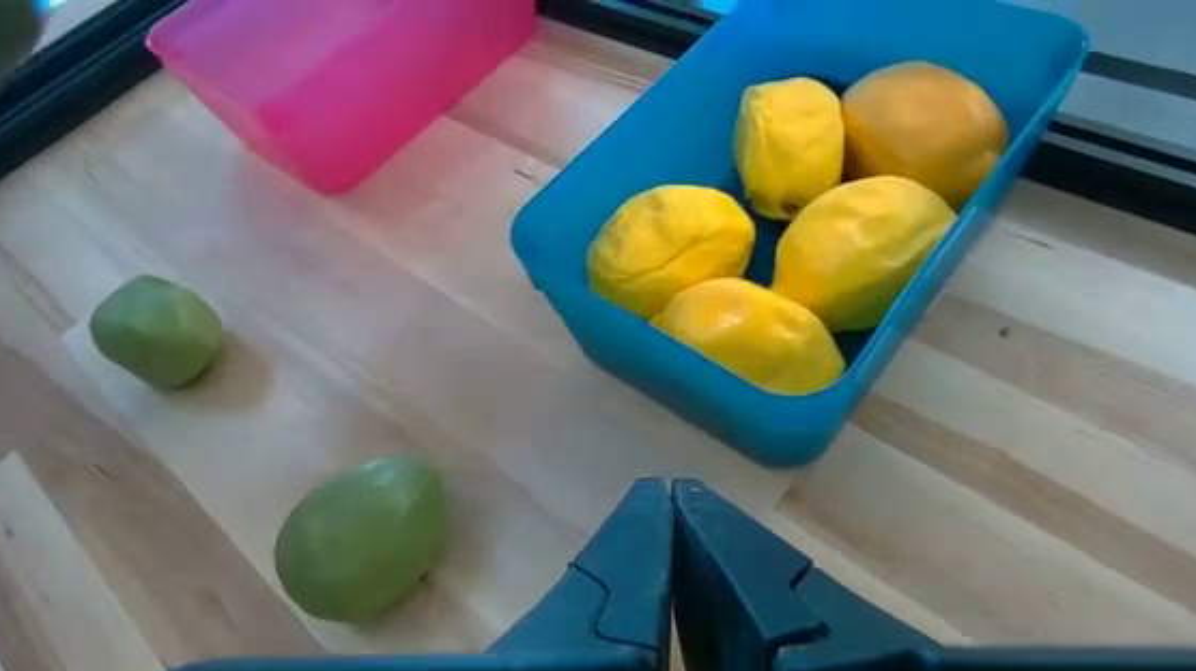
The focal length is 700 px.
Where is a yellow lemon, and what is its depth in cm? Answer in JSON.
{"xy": [674, 239], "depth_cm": 25.3}
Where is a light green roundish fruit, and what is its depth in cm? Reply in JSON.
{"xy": [364, 534], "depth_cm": 22.2}
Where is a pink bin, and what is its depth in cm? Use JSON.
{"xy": [325, 76], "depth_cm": 32.4}
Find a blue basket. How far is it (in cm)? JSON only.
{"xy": [1014, 46], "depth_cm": 25.3}
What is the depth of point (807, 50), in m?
0.304
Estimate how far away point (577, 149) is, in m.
0.354
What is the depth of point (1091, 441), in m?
0.232
